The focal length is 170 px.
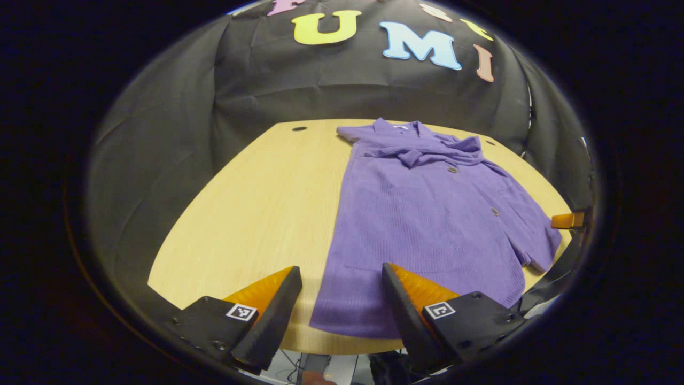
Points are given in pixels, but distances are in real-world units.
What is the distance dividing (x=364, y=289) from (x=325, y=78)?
2.953 feet

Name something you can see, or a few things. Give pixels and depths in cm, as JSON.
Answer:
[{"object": "purple button-front garment", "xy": [427, 214], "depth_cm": 24.2}, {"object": "wooden table", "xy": [256, 214], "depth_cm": 25.6}]

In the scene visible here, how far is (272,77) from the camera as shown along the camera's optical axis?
0.626 metres

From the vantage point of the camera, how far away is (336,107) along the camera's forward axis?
736mm

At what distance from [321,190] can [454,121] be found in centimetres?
85.9

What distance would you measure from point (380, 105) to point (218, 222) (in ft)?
2.707

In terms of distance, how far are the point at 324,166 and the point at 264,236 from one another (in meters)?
0.224

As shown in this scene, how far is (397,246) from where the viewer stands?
0.657 ft

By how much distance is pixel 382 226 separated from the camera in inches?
8.96

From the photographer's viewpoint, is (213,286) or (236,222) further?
(236,222)

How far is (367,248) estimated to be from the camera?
0.200 meters

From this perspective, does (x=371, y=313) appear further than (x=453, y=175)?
No

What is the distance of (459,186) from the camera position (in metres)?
0.295

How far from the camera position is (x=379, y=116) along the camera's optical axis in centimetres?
74.6

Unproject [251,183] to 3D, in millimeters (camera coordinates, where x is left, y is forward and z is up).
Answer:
(194, 333, 32)

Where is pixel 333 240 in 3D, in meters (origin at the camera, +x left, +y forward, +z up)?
(0.011, 0.213, -0.064)

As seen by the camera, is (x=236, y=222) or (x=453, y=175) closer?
(x=236, y=222)

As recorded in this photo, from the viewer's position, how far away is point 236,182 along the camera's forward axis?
1.111 ft
